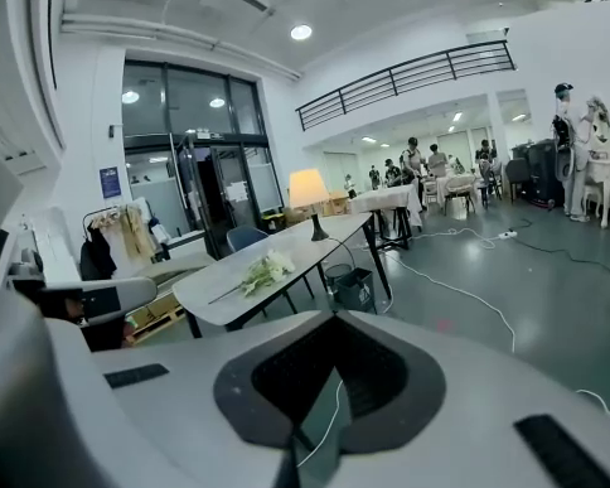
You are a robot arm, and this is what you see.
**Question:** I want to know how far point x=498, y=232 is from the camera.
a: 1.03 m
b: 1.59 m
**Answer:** b

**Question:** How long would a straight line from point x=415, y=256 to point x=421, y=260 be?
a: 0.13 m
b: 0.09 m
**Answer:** a

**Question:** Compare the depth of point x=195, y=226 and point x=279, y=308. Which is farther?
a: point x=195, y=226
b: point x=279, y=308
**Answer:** a

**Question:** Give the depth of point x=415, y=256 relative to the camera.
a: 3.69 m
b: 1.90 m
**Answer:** b

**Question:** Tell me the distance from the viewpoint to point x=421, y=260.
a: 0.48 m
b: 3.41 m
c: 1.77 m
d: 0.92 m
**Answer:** c

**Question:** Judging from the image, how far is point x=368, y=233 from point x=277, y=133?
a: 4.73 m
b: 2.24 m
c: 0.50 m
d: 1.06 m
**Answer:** a

